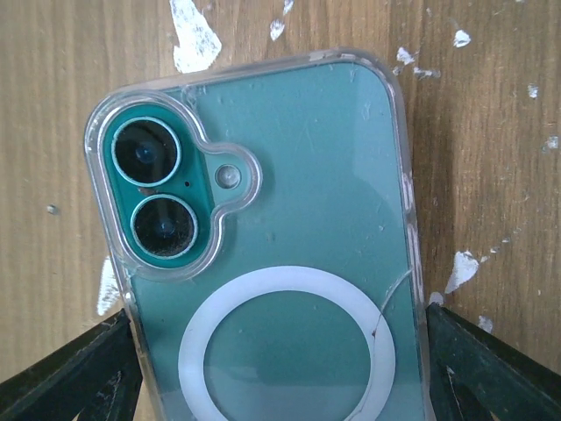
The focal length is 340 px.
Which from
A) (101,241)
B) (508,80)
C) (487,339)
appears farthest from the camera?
(101,241)

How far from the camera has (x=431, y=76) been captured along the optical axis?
10.0 cm

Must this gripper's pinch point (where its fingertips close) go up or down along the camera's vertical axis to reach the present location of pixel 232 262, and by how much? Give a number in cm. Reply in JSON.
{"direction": "up", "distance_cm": 2.1}

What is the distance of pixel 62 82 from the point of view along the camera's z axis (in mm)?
133

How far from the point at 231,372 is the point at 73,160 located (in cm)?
10.5

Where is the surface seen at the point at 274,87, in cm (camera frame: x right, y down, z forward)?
(-0.2, -2.7, 7.4)

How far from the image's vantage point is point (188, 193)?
0.077 meters

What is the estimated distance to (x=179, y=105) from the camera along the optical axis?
0.074m

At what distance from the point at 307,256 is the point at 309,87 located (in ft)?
0.124

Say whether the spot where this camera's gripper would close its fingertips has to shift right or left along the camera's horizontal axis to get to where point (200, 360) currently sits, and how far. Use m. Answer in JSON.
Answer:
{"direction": "left", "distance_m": 0.021}

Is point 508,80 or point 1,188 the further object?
point 1,188

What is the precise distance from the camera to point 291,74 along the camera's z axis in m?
0.074

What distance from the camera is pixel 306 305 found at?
0.082 m

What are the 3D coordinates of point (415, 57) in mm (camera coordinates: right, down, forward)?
(40, -46, 101)

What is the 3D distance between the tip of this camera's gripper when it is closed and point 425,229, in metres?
0.052

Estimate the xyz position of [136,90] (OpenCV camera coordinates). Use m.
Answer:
(-0.031, -0.026, 0.073)

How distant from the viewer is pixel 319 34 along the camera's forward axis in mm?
107

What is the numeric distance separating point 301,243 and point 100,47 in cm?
11.1

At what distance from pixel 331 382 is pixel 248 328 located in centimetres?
2.5

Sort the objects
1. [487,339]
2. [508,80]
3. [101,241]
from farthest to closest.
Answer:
[101,241]
[508,80]
[487,339]

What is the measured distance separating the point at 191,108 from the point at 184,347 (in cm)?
5.7

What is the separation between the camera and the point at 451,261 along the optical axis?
4.07 inches

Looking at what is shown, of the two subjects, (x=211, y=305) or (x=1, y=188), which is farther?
(x=1, y=188)

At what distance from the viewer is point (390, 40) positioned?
102 millimetres

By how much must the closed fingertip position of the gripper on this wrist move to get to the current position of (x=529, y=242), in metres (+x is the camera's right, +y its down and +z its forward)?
(0.071, -0.024, 0.002)

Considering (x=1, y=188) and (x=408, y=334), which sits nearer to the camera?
(x=408, y=334)

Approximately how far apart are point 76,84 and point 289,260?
114 mm
